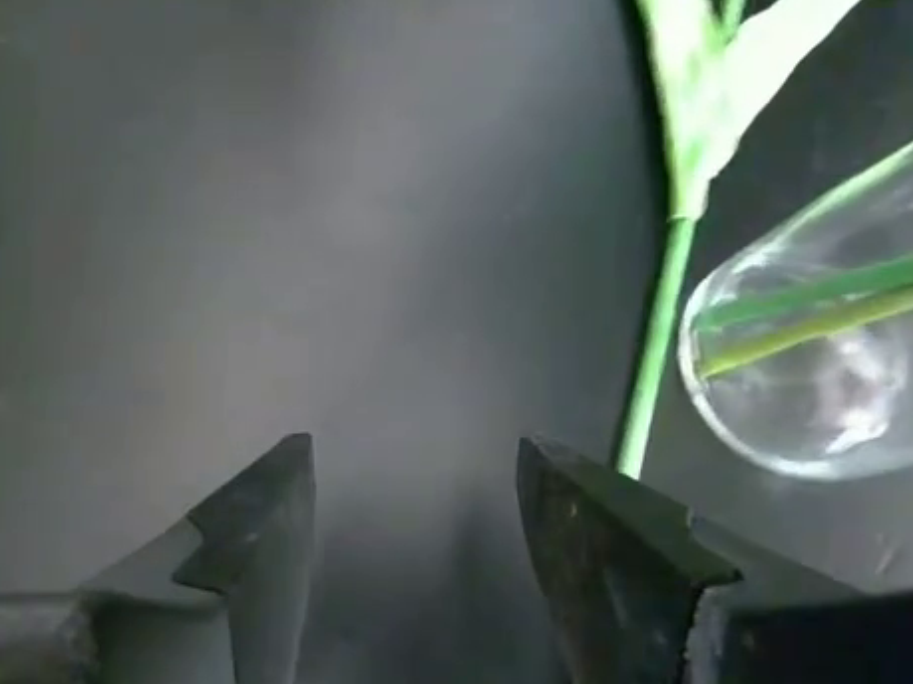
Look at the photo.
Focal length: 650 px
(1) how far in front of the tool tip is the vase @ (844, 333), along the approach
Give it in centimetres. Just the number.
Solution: 2
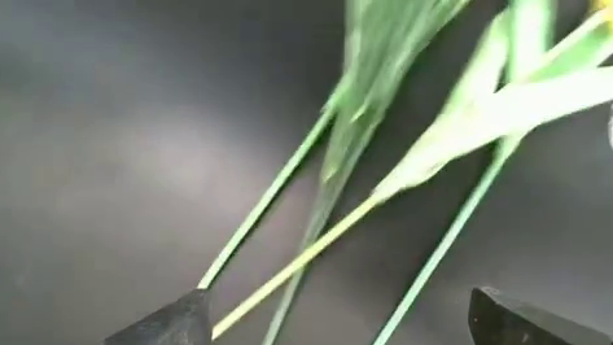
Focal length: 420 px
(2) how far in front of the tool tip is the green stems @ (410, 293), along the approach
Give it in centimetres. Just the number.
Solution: 9
